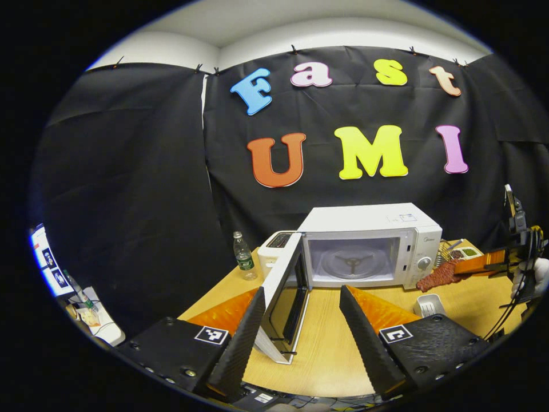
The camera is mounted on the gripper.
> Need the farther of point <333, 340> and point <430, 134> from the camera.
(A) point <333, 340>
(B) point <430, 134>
B
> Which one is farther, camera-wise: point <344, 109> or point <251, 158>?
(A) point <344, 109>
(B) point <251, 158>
B
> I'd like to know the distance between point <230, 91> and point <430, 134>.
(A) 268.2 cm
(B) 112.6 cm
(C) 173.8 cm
B
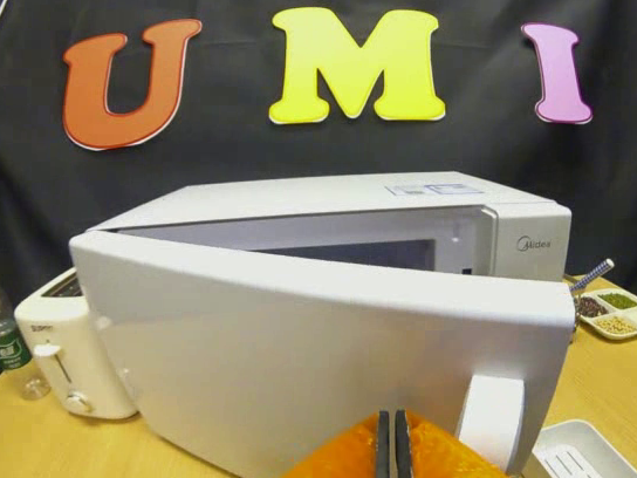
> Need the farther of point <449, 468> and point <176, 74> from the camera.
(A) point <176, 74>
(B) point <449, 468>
A
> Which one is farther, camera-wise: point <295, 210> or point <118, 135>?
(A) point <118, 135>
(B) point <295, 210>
A
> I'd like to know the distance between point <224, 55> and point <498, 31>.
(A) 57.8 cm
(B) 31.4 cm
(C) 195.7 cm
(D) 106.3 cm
A
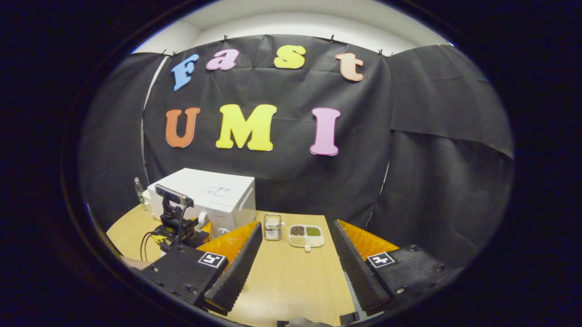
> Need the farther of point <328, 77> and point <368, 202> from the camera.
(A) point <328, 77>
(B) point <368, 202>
B
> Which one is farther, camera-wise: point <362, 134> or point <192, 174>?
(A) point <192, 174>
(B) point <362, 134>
B
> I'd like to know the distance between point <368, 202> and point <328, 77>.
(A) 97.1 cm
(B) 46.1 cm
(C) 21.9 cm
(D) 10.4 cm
A
